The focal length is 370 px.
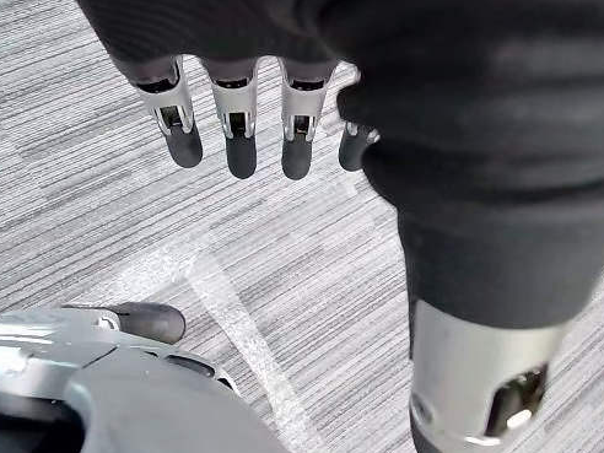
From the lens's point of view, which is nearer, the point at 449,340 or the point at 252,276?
the point at 449,340

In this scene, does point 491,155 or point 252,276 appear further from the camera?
point 252,276

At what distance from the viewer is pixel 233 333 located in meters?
0.579

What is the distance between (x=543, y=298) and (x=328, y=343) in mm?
582

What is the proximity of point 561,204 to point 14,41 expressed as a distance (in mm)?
755

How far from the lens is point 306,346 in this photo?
1.995 ft

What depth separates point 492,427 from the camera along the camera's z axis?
84mm

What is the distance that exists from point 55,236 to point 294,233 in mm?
367

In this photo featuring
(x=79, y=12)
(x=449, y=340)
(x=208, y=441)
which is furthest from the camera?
(x=79, y=12)

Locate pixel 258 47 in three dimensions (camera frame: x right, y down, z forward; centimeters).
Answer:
(-1.0, -4.1, 9.0)

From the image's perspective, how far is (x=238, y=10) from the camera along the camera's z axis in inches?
3.00

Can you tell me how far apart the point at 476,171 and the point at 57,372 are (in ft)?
0.558

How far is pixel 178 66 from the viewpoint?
0.127 metres

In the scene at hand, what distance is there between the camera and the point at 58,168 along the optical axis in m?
0.553

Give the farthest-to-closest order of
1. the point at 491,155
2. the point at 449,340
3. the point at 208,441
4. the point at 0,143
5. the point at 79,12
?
the point at 79,12, the point at 0,143, the point at 208,441, the point at 449,340, the point at 491,155

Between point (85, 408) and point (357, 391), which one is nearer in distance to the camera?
point (85, 408)

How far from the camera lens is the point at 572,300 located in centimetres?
6.9

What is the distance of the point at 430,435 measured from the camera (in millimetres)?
93

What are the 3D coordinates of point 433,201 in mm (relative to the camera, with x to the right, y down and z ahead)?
(22, -4, 64)

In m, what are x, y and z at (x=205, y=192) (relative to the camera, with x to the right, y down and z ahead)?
(-0.158, -0.055, 0.606)

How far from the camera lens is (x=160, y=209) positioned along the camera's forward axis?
1.907ft

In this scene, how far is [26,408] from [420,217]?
15.4 cm

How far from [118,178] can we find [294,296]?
337 mm
